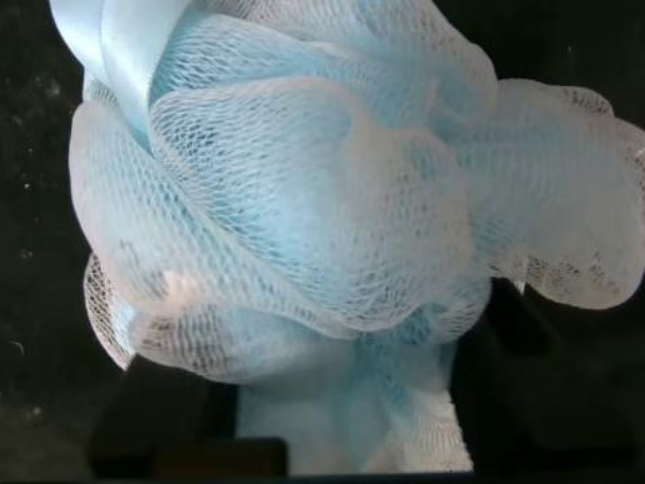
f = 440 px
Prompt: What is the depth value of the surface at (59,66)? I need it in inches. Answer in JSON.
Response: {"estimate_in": 5.2}

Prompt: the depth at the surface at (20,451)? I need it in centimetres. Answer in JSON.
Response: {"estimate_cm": 20.3}

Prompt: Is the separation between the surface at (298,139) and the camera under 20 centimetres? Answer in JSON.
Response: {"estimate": true}

